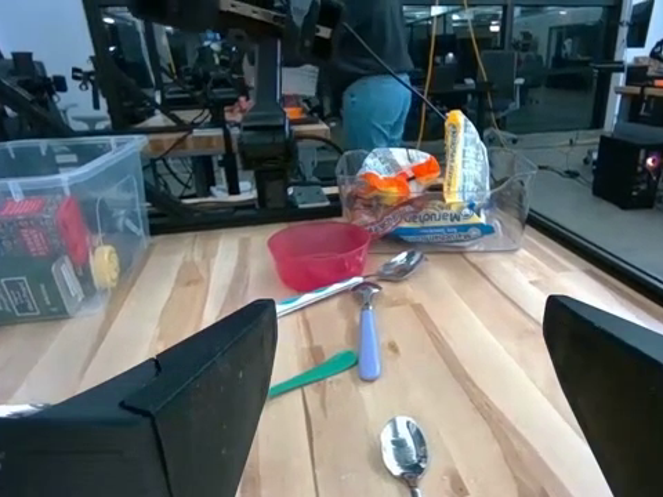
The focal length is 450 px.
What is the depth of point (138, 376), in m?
0.068
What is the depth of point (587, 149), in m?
4.676
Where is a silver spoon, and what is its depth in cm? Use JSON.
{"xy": [404, 446], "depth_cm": 28.2}
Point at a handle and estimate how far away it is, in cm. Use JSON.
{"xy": [370, 358], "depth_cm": 37.6}
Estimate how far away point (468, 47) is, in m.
4.552
